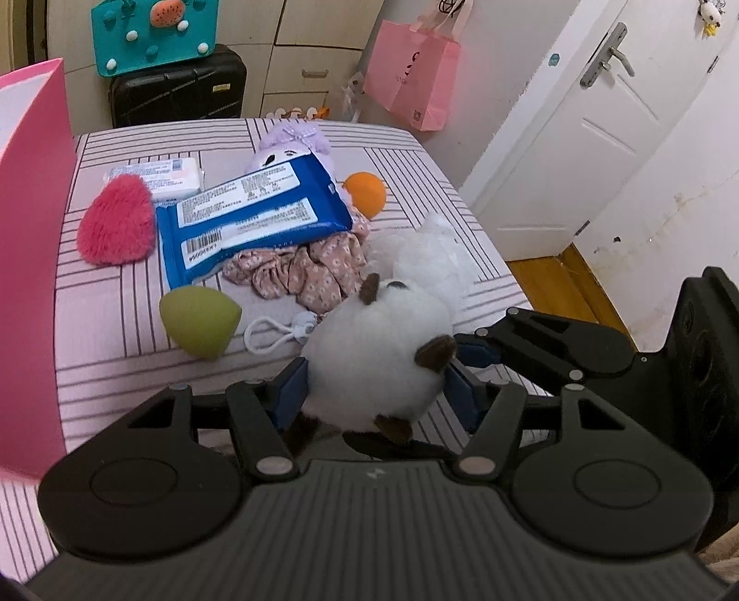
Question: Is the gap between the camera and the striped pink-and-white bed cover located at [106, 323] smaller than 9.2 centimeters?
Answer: No

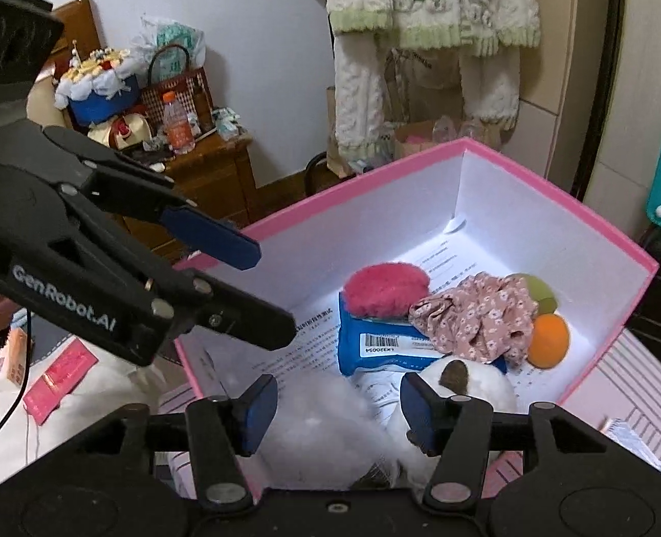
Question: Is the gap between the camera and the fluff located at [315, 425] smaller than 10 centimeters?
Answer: No

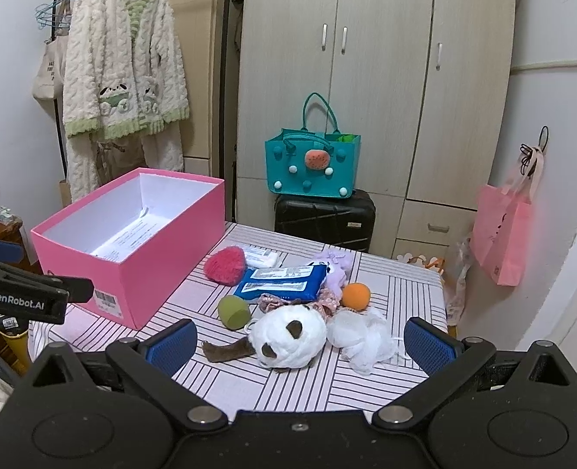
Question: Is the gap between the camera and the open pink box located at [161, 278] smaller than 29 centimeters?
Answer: No

